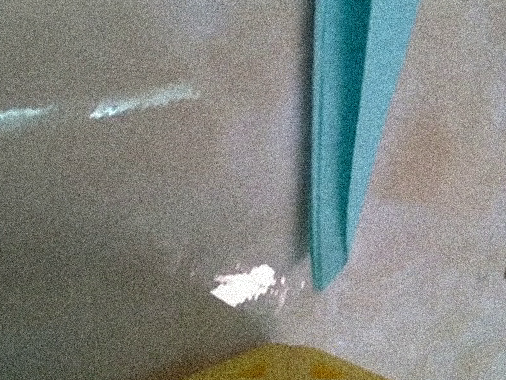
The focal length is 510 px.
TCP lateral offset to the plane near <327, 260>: right 8 mm
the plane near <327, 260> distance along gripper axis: 13 mm
